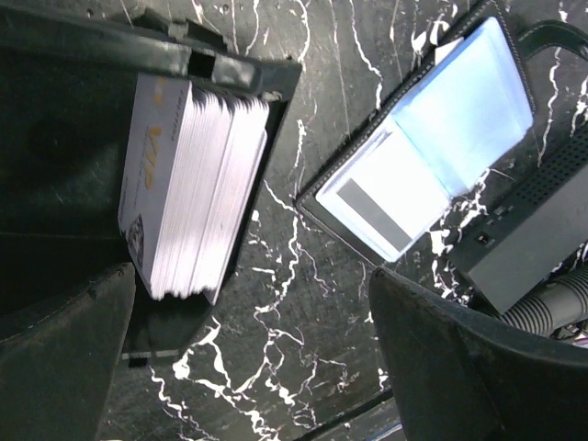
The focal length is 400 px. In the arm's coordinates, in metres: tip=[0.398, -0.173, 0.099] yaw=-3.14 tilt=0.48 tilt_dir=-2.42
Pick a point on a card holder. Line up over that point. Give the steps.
Card holder: at (551, 32)
Going straight down, the gripper lands at: (231, 239)
Error right in the picture ≈ 0.212 m
Error up in the picture ≈ 0.068 m
Picture right, in the arm's axes = (cos(yaw), sin(yaw)) = (cos(-3.14), sin(-3.14)) = (-1.000, -0.002)
Picture up, in the arm's axes = (-sin(yaw), cos(yaw)) = (0.002, -1.000)
Move = error right · picture right + error up · picture up = 0.212 · (-1.000, -0.002) + 0.068 · (0.002, -1.000) = (-0.212, -0.068) m
New position = tip + move = (0.398, -0.173) + (-0.212, -0.068) = (0.186, -0.241) m
Distance to move = √((-0.212)² + (-0.068)²) = 0.223 m
Lined up to begin with (within 0.02 m)? 0.223 ≥ 0.02, so no
